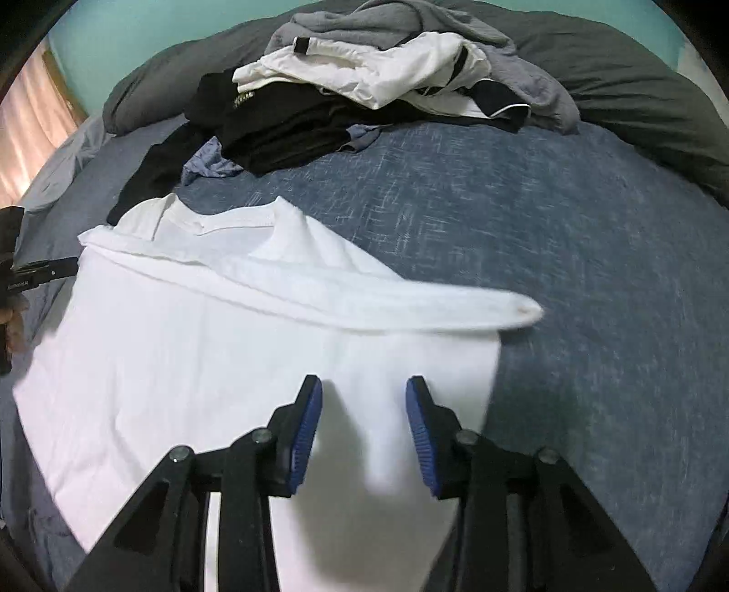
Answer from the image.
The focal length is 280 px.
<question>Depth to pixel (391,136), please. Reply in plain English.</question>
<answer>The depth at pixel (391,136) is 0.261 m.</answer>
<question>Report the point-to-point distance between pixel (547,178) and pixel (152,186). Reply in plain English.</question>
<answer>In the real scene, pixel (547,178) and pixel (152,186) are separated by 0.452 m, point to point.</answer>
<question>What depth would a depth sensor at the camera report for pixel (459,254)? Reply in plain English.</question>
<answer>The distance from the camera to pixel (459,254) is 0.176 m.</answer>
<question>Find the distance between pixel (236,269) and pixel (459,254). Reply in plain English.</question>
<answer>Pixel (459,254) lies at a distance from pixel (236,269) of about 0.151 m.</answer>
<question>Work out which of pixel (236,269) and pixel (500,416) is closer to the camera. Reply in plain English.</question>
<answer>Out of pixel (236,269) and pixel (500,416), closest to the camera is pixel (500,416).</answer>
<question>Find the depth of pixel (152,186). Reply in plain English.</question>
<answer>The z-distance from the camera to pixel (152,186) is 0.251 m.</answer>
